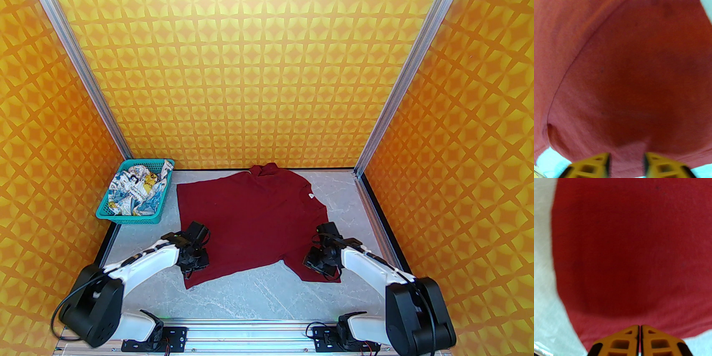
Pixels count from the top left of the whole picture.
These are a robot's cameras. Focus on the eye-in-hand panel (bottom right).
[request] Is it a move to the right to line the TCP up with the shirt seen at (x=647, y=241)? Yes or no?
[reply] yes
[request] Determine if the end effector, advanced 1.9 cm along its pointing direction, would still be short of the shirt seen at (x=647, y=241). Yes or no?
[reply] yes
